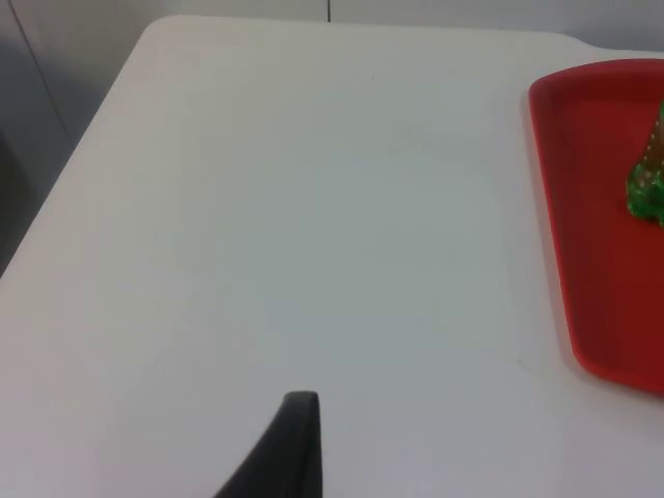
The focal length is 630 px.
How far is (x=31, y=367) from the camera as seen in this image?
44.8cm

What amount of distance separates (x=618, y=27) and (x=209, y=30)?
46.4 centimetres

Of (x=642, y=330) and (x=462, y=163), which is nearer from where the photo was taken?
(x=642, y=330)

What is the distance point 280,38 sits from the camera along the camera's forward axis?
2.386 ft

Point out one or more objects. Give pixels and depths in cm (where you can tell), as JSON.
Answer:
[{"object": "standing bottle", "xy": [648, 188]}, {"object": "tray", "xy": [591, 260], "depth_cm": 50.9}]

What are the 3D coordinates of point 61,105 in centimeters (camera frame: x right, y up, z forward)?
(-37.9, 21.5, 88.8)

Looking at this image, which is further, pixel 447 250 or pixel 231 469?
pixel 447 250

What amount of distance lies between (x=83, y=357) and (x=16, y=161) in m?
0.648

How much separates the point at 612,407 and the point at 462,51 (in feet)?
1.427

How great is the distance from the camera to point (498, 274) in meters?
0.499

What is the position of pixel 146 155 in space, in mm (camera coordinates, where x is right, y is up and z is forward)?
(-177, 99, 598)

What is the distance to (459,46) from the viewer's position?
0.714 metres

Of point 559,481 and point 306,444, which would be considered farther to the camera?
point 559,481

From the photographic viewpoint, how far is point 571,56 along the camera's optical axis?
0.698m

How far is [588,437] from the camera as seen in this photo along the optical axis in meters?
0.411

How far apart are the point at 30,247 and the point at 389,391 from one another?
315mm

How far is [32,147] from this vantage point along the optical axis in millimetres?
953

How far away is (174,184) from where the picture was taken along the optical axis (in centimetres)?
57.1
